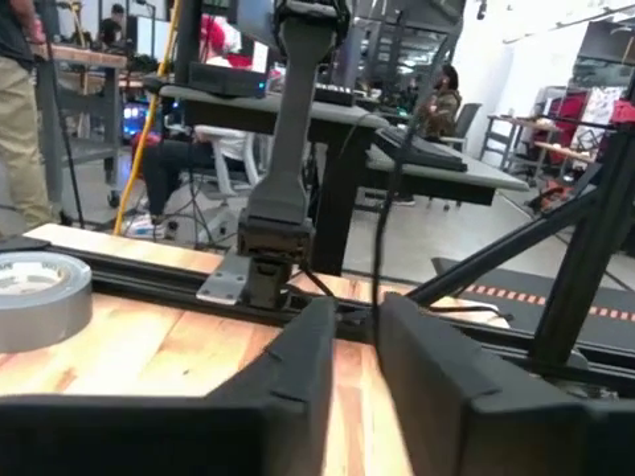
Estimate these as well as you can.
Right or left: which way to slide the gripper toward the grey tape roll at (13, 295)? left
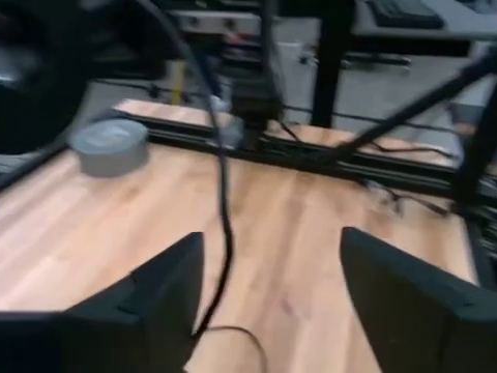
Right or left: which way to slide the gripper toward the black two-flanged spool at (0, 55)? left
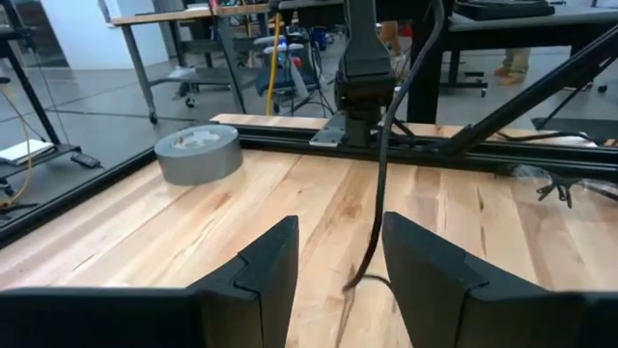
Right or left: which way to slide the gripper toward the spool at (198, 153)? left
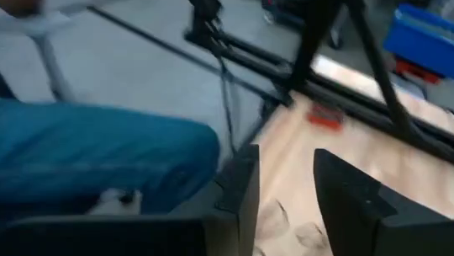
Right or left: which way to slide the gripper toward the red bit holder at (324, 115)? right
